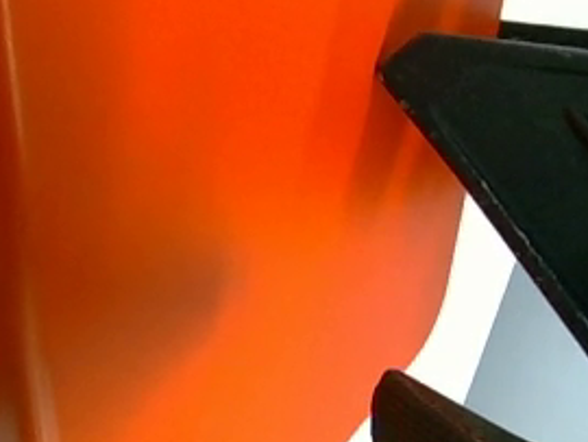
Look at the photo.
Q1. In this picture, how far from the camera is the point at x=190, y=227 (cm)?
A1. 13.4

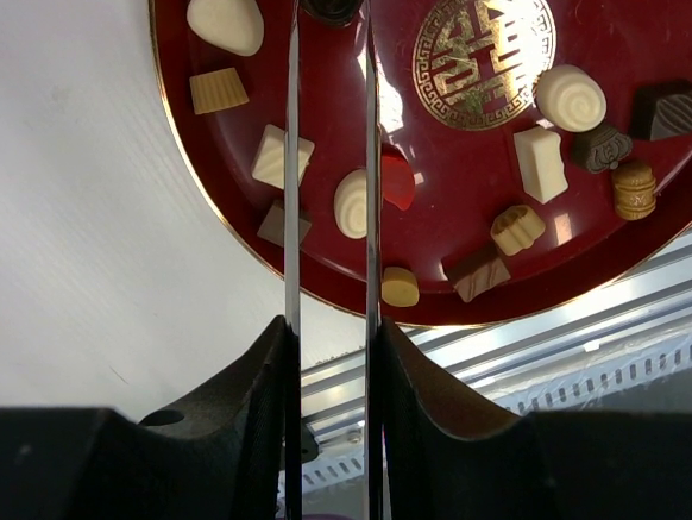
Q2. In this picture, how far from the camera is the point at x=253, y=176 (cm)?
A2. 23.6

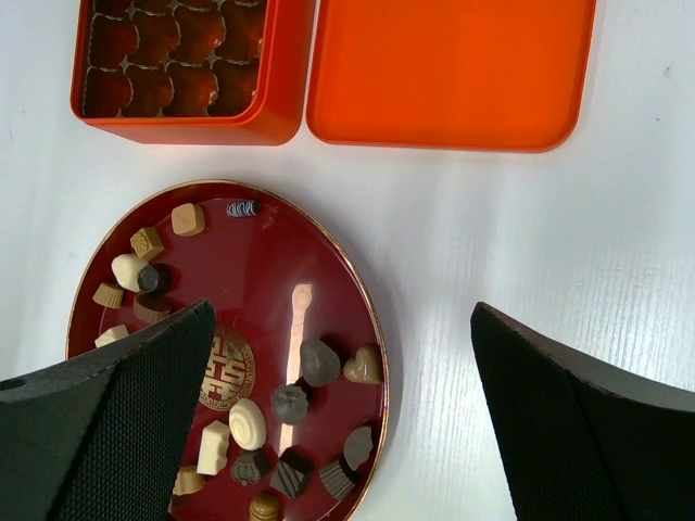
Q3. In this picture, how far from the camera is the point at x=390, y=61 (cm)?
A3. 30.6

